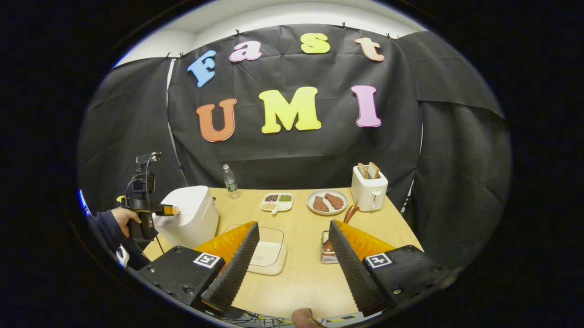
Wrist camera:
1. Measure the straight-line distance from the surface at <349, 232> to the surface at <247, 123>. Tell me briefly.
The distance is about 90.5 centimeters.
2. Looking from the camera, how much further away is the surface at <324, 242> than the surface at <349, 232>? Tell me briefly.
28.8 centimeters farther.
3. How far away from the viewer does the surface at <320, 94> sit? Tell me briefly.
About 78.4 centimeters from the camera.
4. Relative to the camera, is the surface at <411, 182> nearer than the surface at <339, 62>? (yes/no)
no
